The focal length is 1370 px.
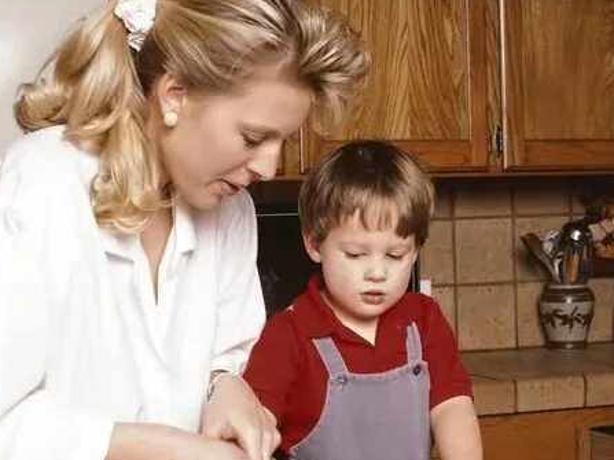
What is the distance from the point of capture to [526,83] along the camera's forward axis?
3072 mm

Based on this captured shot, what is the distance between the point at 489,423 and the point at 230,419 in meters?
1.30

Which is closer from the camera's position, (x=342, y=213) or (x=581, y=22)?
(x=342, y=213)

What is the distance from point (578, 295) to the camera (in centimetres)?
331

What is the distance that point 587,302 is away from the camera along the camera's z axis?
3.32 m

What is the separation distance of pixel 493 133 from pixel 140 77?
62.9 inches

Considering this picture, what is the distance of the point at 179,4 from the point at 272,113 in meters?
0.16

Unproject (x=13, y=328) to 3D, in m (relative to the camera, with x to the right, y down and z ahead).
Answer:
(-0.29, 0.10, 1.35)

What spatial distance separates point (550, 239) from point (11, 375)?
2.22 metres

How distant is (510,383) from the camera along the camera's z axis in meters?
2.75

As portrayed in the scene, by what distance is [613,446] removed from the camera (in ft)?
9.19

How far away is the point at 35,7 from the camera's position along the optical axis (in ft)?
8.04

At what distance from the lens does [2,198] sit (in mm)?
1394

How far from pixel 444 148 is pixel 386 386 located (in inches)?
43.6

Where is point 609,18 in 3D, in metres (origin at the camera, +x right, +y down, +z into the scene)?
(0.70, -0.49, 3.16)

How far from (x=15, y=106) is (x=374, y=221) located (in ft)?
1.92

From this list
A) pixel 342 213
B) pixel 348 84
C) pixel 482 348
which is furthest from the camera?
pixel 482 348

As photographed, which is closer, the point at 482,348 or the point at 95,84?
the point at 95,84

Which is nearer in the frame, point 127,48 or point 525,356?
point 127,48

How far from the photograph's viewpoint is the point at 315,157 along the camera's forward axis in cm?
288

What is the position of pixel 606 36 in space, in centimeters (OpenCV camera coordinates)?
(69, -44, 316)

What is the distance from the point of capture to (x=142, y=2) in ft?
5.04

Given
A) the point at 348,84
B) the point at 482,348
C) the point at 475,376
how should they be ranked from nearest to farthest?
1. the point at 348,84
2. the point at 475,376
3. the point at 482,348
